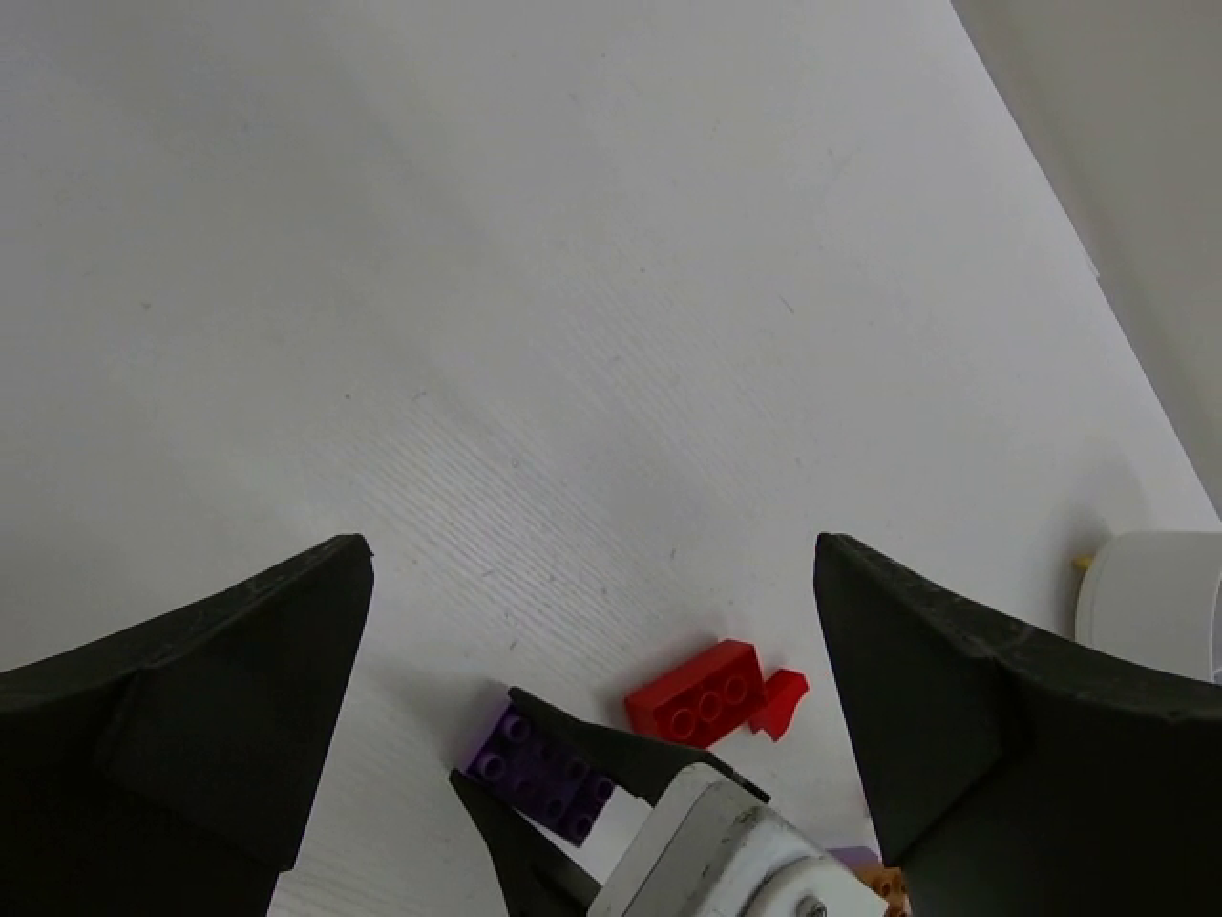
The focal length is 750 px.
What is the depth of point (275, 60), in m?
0.260
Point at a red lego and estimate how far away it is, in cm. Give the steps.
Pixel: (711, 696)
Edge pixels: (680, 665), (721, 736)
Size in pixels = √((721 − 680)² + (736 − 665)²) = 82 px
True size ≈ 3.6 cm
Distance from the camera = focal length × true size / size in pixels = 750 × 3.6 / 82 = 32.9 cm
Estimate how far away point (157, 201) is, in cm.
23.9
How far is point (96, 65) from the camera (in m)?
0.231
